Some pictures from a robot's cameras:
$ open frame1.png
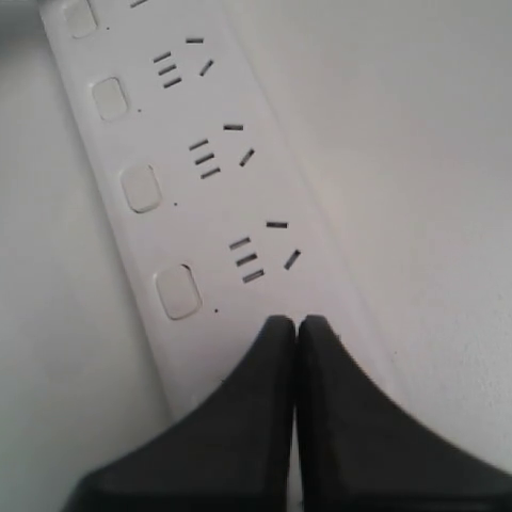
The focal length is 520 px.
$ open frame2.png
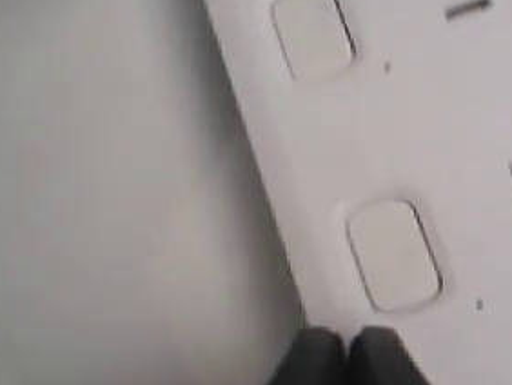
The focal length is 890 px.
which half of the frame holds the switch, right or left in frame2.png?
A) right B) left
A)
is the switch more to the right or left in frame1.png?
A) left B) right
A)
